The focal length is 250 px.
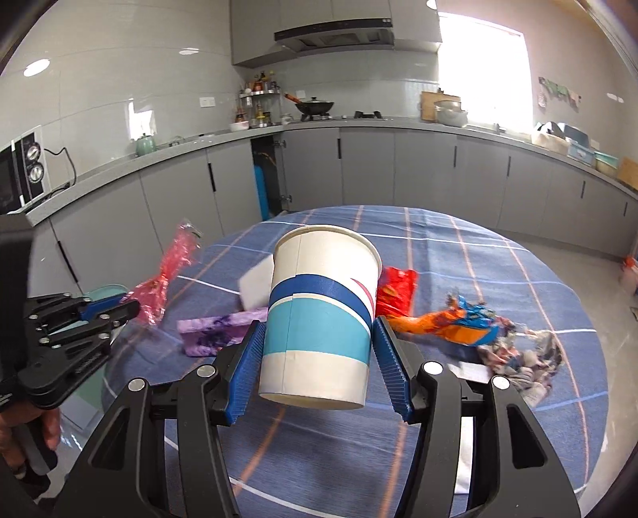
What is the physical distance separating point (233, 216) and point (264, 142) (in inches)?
31.71

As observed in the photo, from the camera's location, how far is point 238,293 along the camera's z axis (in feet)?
0.934

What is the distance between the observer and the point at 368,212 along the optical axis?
0.453 m

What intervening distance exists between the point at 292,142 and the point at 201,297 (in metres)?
1.677

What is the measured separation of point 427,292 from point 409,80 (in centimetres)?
216.3

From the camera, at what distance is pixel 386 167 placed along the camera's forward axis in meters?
1.576

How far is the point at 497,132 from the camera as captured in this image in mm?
1442

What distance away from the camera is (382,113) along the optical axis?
1.812 meters

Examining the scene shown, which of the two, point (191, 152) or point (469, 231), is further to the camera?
point (191, 152)

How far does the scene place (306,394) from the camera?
85 mm

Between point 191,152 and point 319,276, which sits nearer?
point 319,276

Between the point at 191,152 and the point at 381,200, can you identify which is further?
the point at 381,200

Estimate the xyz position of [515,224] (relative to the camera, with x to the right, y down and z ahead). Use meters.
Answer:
(1.529, -0.283, 1.410)

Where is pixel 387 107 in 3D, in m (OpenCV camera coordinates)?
(0.623, -1.341, 1.769)

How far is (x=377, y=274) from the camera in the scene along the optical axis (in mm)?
140

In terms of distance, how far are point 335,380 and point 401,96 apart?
2.282m

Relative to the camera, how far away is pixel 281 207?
6.574ft
